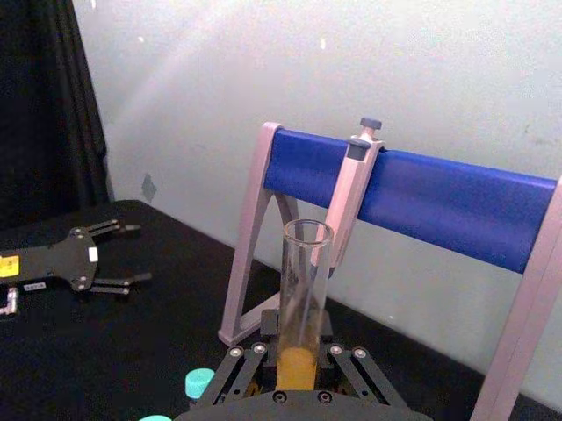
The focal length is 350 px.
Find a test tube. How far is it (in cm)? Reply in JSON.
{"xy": [305, 230], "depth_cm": 12.1}
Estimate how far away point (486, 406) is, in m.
0.26
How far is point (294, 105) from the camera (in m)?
0.49
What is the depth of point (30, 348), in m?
0.42
